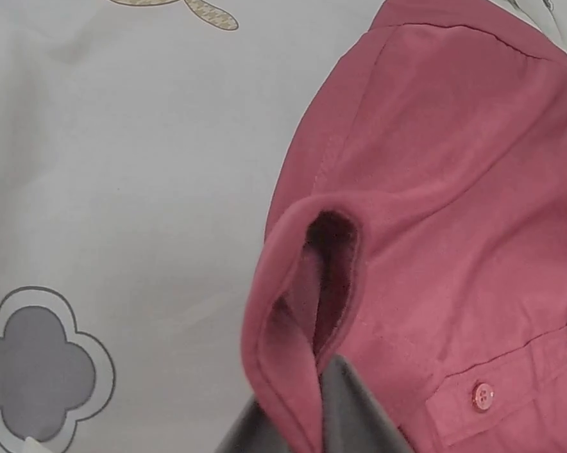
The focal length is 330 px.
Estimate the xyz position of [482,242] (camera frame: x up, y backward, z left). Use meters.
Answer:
(-0.009, -0.134, -0.089)

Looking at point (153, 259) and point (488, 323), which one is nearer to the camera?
point (153, 259)

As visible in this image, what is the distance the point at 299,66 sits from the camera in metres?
0.16

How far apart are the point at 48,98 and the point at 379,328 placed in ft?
0.48

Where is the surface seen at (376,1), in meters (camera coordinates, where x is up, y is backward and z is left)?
(0.179, -0.220, -0.074)

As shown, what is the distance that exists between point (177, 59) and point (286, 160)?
0.07 metres

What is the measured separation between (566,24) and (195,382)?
0.74 meters

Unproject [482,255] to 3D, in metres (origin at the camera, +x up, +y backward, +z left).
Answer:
(-0.015, -0.134, -0.089)

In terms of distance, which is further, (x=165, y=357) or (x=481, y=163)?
(x=481, y=163)

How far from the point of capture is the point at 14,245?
8.7 cm

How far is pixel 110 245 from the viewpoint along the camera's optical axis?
0.10 m

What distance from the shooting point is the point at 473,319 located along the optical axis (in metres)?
0.13

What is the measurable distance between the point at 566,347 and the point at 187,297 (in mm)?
196

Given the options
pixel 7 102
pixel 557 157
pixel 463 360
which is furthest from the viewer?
pixel 557 157

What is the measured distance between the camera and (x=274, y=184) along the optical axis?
0.13 m

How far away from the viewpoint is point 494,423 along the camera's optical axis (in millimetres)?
114

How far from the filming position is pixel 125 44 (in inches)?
4.88

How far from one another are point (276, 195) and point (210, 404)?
0.08 meters

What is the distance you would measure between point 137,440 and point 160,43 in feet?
0.50

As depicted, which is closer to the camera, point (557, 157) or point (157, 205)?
point (157, 205)

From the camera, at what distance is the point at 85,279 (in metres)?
0.10

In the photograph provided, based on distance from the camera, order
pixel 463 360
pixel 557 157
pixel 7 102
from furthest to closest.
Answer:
pixel 557 157, pixel 463 360, pixel 7 102

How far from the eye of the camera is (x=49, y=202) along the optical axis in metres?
0.10
